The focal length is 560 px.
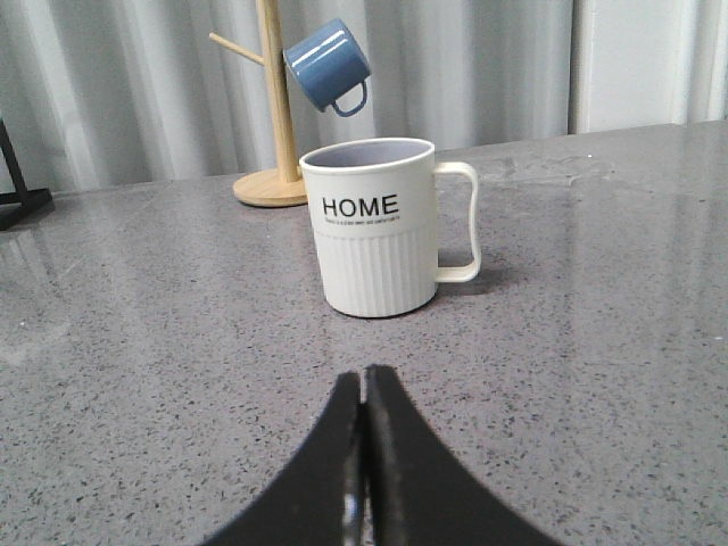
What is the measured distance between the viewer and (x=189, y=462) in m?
0.228

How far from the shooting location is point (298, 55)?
0.517 m

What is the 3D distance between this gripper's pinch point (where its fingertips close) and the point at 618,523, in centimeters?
11.3

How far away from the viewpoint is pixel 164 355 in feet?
1.030

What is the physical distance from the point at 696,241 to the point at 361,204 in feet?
0.795

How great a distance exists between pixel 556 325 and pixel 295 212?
1.033 feet

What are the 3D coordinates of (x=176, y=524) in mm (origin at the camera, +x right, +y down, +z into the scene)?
(-68, 93, 198)

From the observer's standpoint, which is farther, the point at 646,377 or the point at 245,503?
the point at 646,377

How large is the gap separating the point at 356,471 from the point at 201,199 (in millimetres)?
598

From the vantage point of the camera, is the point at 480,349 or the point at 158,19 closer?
the point at 480,349

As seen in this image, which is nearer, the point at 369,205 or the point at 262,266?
the point at 369,205

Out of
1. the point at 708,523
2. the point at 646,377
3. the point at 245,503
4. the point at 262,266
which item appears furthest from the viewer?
the point at 262,266

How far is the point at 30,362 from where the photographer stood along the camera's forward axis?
324mm

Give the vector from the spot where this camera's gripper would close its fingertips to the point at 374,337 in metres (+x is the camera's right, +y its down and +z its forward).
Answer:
(0.003, 0.010, 0.190)

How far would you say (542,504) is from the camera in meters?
0.189

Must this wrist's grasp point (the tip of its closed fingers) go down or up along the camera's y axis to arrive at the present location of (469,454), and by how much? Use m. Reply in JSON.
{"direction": "down", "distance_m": 0.042}

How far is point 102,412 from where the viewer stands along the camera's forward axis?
26.9 cm

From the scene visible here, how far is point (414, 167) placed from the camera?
0.944 feet

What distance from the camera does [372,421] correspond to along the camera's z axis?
90 millimetres

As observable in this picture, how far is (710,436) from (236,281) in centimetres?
30.0

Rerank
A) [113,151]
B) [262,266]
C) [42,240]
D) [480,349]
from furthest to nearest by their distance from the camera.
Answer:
1. [113,151]
2. [42,240]
3. [262,266]
4. [480,349]

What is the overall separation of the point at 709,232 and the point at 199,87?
1.921ft

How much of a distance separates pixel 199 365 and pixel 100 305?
13.5cm

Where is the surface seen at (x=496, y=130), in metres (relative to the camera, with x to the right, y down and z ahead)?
(0.168, -0.172, 0.734)

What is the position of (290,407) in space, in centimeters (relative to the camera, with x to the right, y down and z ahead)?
(-3.6, 6.7, 25.4)

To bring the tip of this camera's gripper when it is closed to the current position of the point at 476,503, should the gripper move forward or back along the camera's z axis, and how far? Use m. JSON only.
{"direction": "back", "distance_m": 0.050}

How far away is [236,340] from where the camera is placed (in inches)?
12.64
